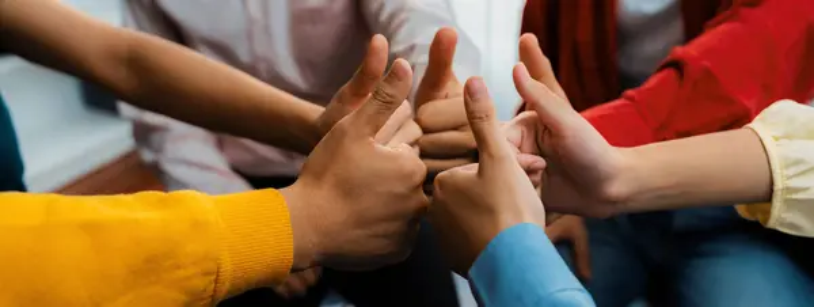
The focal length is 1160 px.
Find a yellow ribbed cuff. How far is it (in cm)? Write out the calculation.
Location: (253, 241)
Edge pixels: (244, 291), (262, 190)
Size in pixels = √((262 - 244)² + (291 - 190)²) = 103 px
Real size ≈ 7.3 cm
Distance from the camera = focal length × real size / size in pixels = 1160 × 7.3 / 103 = 82.2 cm
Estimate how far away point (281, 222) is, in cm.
85.1
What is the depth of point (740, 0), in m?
1.058
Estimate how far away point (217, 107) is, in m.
1.041
